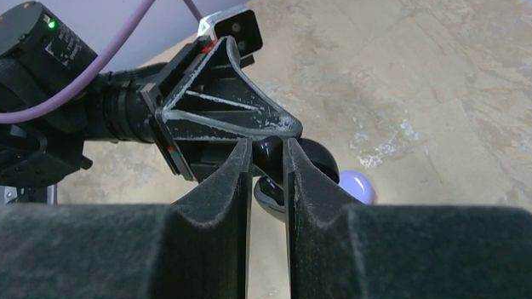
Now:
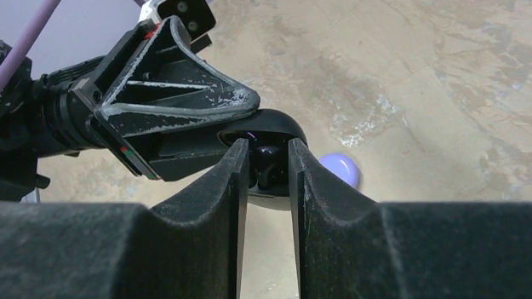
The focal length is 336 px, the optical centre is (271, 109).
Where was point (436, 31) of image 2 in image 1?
[469, 65]
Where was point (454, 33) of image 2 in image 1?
[488, 69]
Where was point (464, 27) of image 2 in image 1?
[498, 64]
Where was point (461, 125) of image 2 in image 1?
[483, 162]
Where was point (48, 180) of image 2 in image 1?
moved
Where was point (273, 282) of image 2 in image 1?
[275, 288]
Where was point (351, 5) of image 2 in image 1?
[387, 26]
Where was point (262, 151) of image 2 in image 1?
moved
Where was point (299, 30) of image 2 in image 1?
[331, 43]
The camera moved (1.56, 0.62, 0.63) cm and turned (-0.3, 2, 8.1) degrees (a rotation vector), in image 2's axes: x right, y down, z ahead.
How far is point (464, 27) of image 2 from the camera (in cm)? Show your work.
Match in image 1: (498, 64)
Lens distortion: small
With the camera's turn undone = (498, 64) rotated by (0.3, -2, -8.1) degrees = (473, 33)
Parallax in x = 473 - 464 = 9 px, too small to triangulate
Depth ≈ 38.7 cm
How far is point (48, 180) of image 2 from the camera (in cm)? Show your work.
Match in image 1: it moved, so can't triangulate
Depth ≈ 26.7 cm
